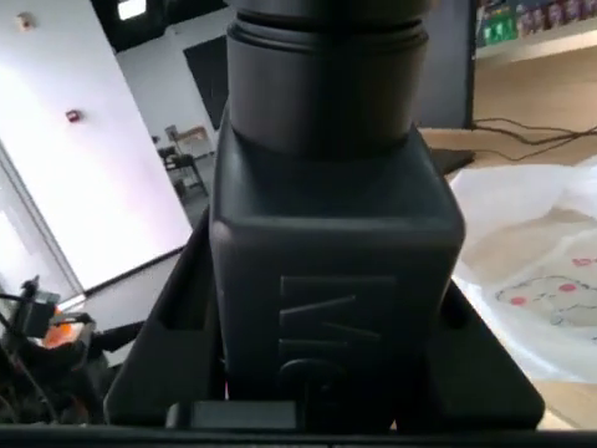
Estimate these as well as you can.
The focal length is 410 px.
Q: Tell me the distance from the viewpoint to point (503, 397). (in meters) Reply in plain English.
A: In this image, the depth of point (503, 397) is roughly 0.071 m.
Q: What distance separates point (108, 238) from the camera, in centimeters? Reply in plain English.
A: The distance between the lens and point (108, 238) is 383.6 cm.
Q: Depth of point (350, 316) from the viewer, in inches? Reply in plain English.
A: In camera coordinates, point (350, 316) has a depth of 2.6 in.
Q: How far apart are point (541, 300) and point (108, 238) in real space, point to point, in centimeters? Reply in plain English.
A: The straight-line distance between point (541, 300) and point (108, 238) is 400.5 cm.
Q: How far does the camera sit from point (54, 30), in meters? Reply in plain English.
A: Along the camera's viewing axis, point (54, 30) is 3.410 m out.
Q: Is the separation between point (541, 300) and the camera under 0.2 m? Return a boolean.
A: False
